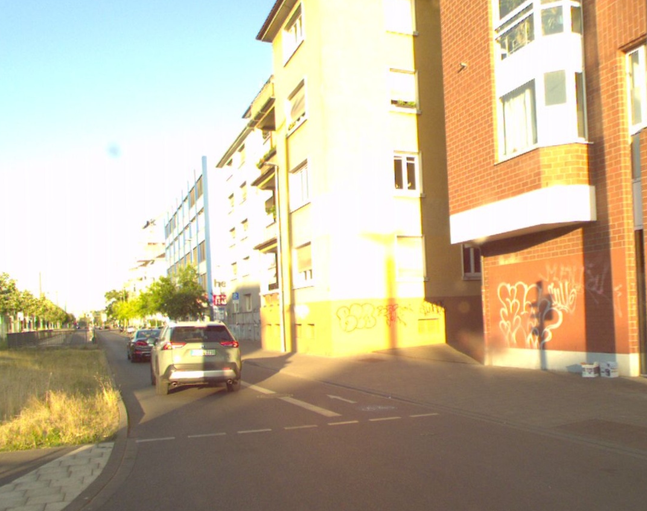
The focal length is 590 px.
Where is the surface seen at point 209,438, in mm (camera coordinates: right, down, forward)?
(-1496, 2388, 7570)

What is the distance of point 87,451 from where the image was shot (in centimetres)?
700

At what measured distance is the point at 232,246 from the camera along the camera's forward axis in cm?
4920

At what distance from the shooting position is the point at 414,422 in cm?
834

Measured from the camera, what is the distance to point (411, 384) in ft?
41.5

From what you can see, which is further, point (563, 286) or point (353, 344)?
point (353, 344)

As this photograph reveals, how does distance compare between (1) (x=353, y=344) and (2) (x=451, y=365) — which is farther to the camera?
(1) (x=353, y=344)

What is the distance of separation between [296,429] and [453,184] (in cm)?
943

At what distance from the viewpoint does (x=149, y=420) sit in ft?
30.5

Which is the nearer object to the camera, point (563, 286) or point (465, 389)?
point (465, 389)

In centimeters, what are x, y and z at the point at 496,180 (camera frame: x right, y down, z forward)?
(412, -173, 1398)

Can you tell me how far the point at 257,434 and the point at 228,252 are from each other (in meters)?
43.3

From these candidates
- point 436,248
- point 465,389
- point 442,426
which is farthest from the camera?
point 436,248

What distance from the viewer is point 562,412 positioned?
8.37 m

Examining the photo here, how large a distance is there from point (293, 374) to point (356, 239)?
7.36m

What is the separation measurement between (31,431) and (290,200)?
19.1 metres

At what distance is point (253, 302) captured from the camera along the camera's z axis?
140 ft

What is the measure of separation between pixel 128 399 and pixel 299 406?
3.93 m

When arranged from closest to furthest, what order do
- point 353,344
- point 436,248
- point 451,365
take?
1. point 451,365
2. point 353,344
3. point 436,248

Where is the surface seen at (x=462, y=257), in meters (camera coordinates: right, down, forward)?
(5.85, 0.14, 24.34)

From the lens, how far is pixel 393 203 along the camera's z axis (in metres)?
23.5

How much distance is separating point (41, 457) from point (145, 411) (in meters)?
3.43

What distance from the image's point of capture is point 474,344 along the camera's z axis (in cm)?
2139
